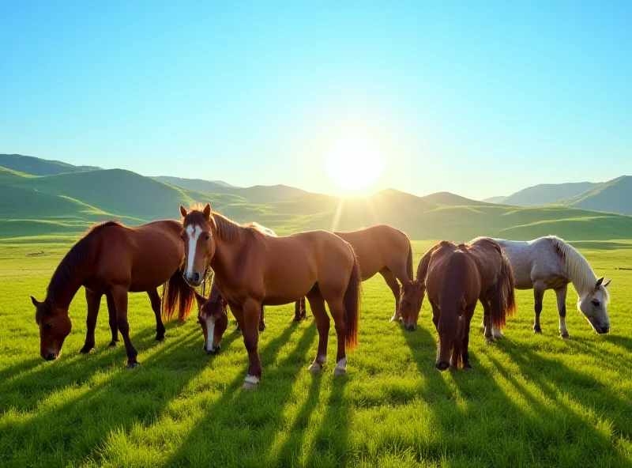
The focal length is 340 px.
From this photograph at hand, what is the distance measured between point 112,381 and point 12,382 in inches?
60.3

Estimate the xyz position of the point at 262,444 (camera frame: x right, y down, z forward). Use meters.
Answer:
(-0.58, 2.30, 3.73)

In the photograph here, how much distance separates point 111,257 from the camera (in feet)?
21.8

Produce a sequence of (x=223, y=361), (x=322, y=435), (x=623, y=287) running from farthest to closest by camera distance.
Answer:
(x=623, y=287) > (x=223, y=361) > (x=322, y=435)

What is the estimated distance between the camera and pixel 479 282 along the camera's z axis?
20.0 feet

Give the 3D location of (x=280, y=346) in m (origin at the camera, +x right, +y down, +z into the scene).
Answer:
(-0.76, 2.44, 7.41)

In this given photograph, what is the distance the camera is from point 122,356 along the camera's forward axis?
6.76 m

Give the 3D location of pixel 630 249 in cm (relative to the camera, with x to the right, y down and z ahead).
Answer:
(4681, 229, 5081)

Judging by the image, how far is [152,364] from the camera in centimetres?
627

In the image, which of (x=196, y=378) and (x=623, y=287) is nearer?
(x=196, y=378)

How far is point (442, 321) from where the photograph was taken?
526 centimetres

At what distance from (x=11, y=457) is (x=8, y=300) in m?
12.3

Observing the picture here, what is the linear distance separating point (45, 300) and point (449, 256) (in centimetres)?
742

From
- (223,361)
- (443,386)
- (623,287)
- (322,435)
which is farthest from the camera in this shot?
(623,287)

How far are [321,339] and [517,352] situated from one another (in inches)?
157

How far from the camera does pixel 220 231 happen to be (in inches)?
204

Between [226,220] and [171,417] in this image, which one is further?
[226,220]

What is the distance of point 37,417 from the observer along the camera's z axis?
14.1ft

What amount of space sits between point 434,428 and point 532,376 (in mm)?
2676

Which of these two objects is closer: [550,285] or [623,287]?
[550,285]

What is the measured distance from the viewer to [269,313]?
11.1 meters

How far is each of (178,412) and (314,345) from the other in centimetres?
351

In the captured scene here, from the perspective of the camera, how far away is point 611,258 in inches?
1454
